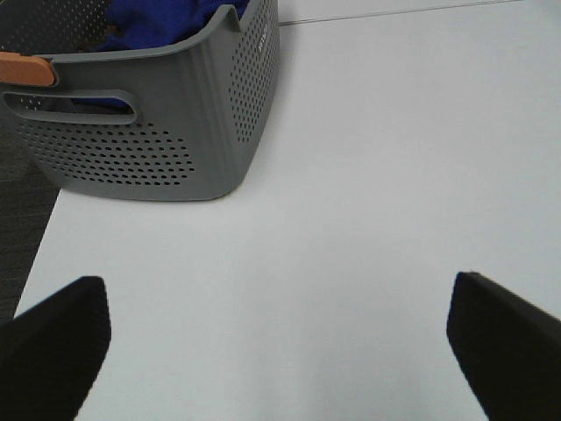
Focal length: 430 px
Prompt: To get the orange handle at (x=18, y=69) out of the picture by the longest sideways route, do I slide it right or left?
Response: right

Prompt: Which sideways error, right or left from the camera's view, does the gripper have when the orange handle at (x=18, y=69) is the reference?
Response: right

